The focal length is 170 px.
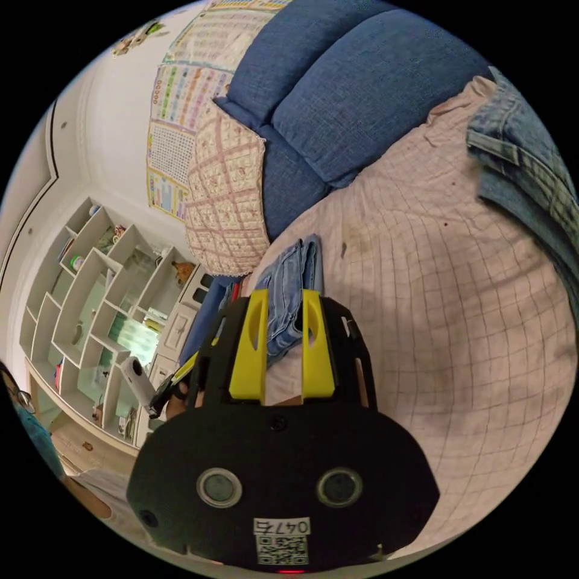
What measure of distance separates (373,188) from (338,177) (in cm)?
19.2

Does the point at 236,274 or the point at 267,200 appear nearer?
the point at 267,200

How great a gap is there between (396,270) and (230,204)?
738 mm

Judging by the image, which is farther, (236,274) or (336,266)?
(236,274)

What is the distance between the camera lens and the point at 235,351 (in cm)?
7.4

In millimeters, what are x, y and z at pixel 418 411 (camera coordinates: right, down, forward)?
(118, 109, 111)

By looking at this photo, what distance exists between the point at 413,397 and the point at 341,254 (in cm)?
28.1

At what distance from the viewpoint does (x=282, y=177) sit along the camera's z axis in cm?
53.2

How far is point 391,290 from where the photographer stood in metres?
0.205

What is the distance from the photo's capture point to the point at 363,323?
0.727 feet

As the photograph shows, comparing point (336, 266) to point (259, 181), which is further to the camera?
point (259, 181)

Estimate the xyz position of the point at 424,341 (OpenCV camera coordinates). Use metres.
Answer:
(0.136, 0.048, 0.141)

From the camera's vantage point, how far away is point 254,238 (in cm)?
78.0

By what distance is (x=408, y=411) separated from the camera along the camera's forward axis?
0.119 m

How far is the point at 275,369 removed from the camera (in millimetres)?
332

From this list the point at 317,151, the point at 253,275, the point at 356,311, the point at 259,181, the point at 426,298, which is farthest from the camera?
the point at 253,275

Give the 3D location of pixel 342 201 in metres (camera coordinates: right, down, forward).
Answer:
(0.143, -0.269, 0.437)

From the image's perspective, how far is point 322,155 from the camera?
15.86 inches

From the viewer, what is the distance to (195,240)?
1121 mm

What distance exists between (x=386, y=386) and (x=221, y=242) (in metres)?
1.016

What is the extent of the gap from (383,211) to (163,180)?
189.3 centimetres

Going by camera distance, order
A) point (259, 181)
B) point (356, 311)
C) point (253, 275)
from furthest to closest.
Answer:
point (253, 275), point (259, 181), point (356, 311)

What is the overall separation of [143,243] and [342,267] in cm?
272.2
